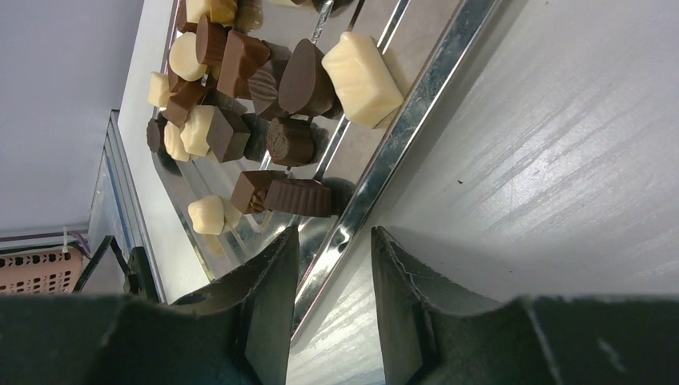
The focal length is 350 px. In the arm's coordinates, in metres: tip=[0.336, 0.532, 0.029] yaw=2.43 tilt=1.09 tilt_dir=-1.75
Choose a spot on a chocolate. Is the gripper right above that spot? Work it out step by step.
Chocolate: at (305, 91)
Going straight down, the gripper lands at: (351, 230)
Gap right in the picture ≈ -0.013 m
Gap up in the picture ≈ 0.063 m
Picture right, in the arm's axes = (cos(yaw), sin(yaw)) = (cos(2.43), sin(2.43)) = (-0.757, 0.653)
Picture up, in the arm's axes = (-sin(yaw), cos(yaw)) = (-0.653, -0.757)
Move = gap right · picture right + gap up · picture up = -0.013 · (-0.757, 0.653) + 0.063 · (-0.653, -0.757) = (-0.031, -0.056) m
New position = tip + move = (0.336, 0.532) + (-0.031, -0.056) = (0.305, 0.476) m
Length of the move = √((-0.031)² + (-0.056)²) = 0.064 m
Lined up (within 0.02 m)? 0.064 ≥ 0.02, so no
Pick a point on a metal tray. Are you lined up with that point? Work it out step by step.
Metal tray: at (425, 31)
Going straight down, the gripper lands at: (351, 230)
Gap right in the picture ≈ 0.037 m
Gap up in the picture ≈ 0.080 m
Picture right, in the arm's axes = (cos(yaw), sin(yaw)) = (cos(2.43), sin(2.43)) = (-0.757, 0.653)
Picture up, in the arm's axes = (-sin(yaw), cos(yaw)) = (-0.653, -0.757)
Move = gap right · picture right + gap up · picture up = 0.037 · (-0.757, 0.653) + 0.080 · (-0.653, -0.757) = (-0.080, -0.036) m
New position = tip + move = (0.336, 0.532) + (-0.080, -0.036) = (0.256, 0.496) m
Length of the move = √((-0.080)² + (-0.036)²) = 0.088 m
Lined up (within 0.02 m)? 0.088 ≥ 0.02, so no
